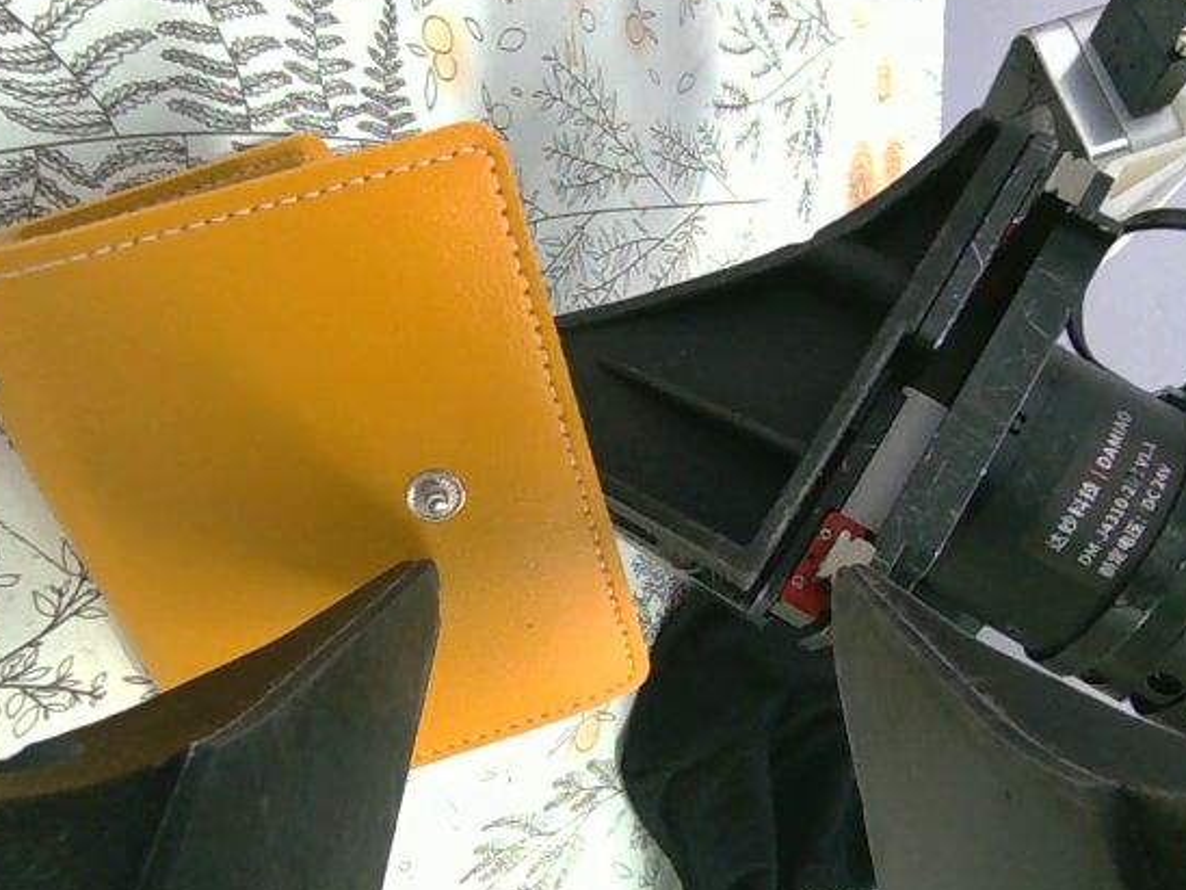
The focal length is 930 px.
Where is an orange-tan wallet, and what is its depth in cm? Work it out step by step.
Position in the image: (258, 334)
Endpoints: (76, 543), (567, 380)
Apparent size = sqrt((567 - 76)**2 + (543 - 380)**2) = 517 px
Real size ~ 7.4 cm
Depth = focal length * real size / apparent size = 930 * 7.4 / 517 = 13.3 cm
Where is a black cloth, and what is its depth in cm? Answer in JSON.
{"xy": [736, 771], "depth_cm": 29.6}
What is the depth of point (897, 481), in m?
0.166
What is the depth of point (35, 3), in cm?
13.7
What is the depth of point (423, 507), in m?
0.140
